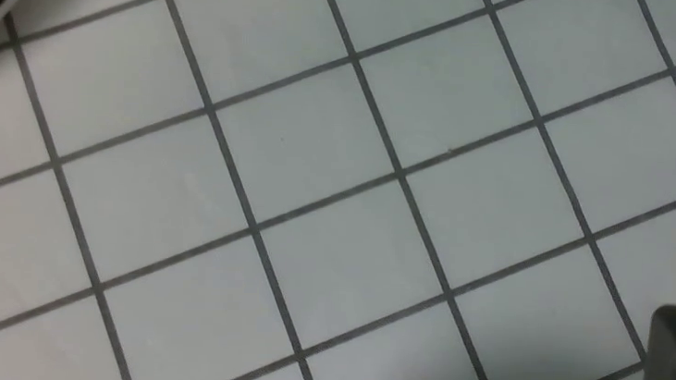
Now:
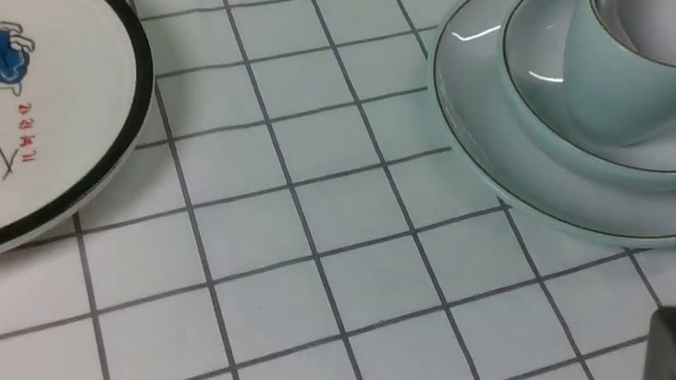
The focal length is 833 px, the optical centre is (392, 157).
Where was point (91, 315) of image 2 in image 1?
[51, 165]
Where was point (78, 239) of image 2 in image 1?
[15, 52]
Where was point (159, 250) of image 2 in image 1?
[131, 61]
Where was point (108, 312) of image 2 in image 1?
[75, 160]
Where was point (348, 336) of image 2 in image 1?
[405, 173]
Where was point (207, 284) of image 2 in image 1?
[206, 109]
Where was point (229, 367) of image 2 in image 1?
[249, 228]
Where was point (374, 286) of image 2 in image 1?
[439, 97]
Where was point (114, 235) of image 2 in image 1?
[65, 42]
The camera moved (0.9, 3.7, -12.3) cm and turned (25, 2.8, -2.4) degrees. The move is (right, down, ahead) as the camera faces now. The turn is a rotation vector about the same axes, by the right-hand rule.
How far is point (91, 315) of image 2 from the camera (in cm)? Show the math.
In image 1: (51, 165)
Lens distortion: small
Without the rotation = (51, 165) rotated by (-25, -2.8, 2.4) degrees = (-46, 542)
Disparity in y = 542 - 315 = 227 px
Pixels from centre = 542 - 157 = 385 px
Depth = (focal length * move down - pixels from centre * move ahead) / disparity = (833 * 3.7 - 385 * (-12.3)) / 227 = (3082.1 - (-4735.5)) / 227 = 7817.6 / 227 = 34.4 cm
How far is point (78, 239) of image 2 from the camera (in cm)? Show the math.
In image 1: (15, 52)
Lens distortion: small
Without the rotation = (15, 52) rotated by (-25, -2.8, 2.4) degrees = (-54, 408)
Disparity in y = 408 - 239 = 169 px
Pixels from centre = 408 - 157 = 251 px
Depth = (focal length * move down - pixels from centre * move ahead) / disparity = (833 * 3.7 - 251 * (-12.3)) / 169 = (3082.1 - (-3087.3)) / 169 = 6169.4 / 169 = 36.5 cm
